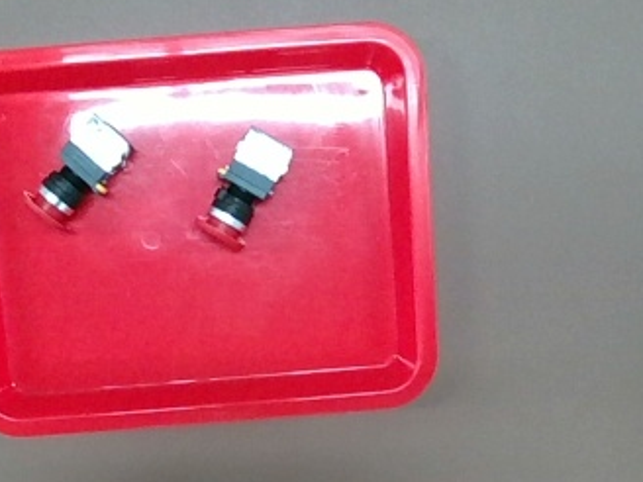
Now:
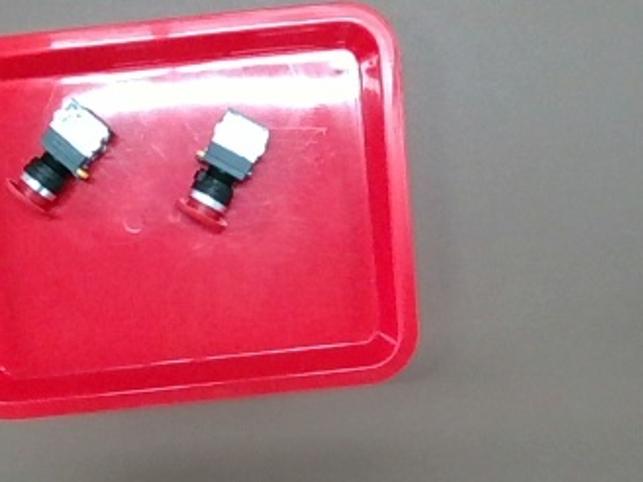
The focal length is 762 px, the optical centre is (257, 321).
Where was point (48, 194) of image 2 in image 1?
[65, 209]
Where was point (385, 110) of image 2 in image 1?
[409, 132]
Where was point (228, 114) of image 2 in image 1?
[250, 132]
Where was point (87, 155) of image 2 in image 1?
[106, 170]
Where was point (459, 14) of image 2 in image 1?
[485, 37]
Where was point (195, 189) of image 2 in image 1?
[215, 206]
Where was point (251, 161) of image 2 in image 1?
[273, 180]
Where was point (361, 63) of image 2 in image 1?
[386, 84]
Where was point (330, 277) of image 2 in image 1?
[349, 299]
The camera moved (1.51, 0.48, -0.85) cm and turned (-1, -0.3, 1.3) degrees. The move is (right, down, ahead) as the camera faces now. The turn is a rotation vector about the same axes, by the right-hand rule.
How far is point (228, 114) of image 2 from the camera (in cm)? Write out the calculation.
Same point in image 1: (250, 132)
Lens distortion: small
Corrected for the turn = (250, 132) rotated by (1, 0.3, -1.3) degrees = (250, 118)
Parallax in x = 250 - 228 = 22 px
Pixels from centre = 250 - 257 = -7 px
Depth = (focal length * move right - pixels from centre * move ahead) / parallax = (762 * 1.51 - (-7) * (-0.85)) / 22 = (1150.62 - 5.95) / 22 = 1144.67 / 22 = 52.0 cm
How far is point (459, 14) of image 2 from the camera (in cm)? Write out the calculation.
Same point in image 1: (485, 37)
Lens distortion: small
Corrected for the turn = (485, 37) rotated by (1, 0.3, -1.3) degrees = (484, 16)
Parallax in x = 484 - 459 = 25 px
Pixels from centre = 484 - 257 = 227 px
Depth = (focal length * move right - pixels from centre * move ahead) / parallax = (762 * 1.51 - 227 * (-0.85)) / 25 = (1150.62 - (-192.95)) / 25 = 1343.57 / 25 = 53.7 cm
